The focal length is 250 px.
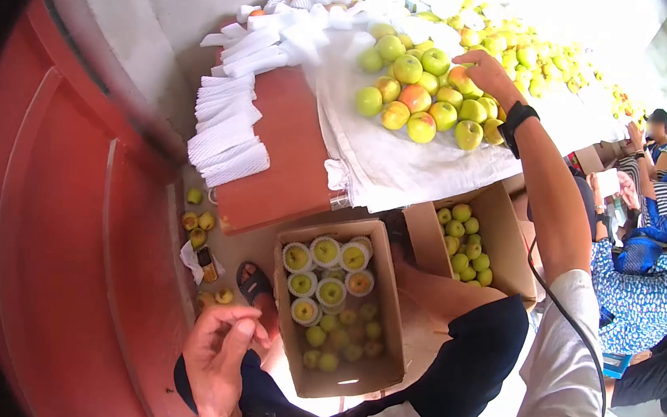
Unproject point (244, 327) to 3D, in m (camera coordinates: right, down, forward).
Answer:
(-0.087, 0.113, 0.210)

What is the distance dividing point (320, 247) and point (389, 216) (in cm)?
28.4

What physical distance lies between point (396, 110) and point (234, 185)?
335mm

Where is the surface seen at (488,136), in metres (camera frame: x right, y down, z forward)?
(0.342, -0.163, 0.461)

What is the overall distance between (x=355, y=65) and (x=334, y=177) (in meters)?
0.296

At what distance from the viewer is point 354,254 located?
657mm

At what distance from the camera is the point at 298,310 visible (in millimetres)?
653

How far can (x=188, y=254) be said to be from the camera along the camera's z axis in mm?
724

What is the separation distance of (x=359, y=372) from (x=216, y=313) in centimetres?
53.8

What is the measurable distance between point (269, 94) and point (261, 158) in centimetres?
19.8

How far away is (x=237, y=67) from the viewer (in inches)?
17.12

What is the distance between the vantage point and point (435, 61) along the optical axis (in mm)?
442

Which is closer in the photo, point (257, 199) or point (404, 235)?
point (257, 199)

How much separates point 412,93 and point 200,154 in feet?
1.392

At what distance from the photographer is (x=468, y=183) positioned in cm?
43.8

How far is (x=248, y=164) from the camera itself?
1.397 feet

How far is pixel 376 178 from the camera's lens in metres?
0.420

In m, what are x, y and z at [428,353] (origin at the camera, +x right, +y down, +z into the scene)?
(0.321, 0.502, 0.712)

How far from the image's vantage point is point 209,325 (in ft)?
0.663
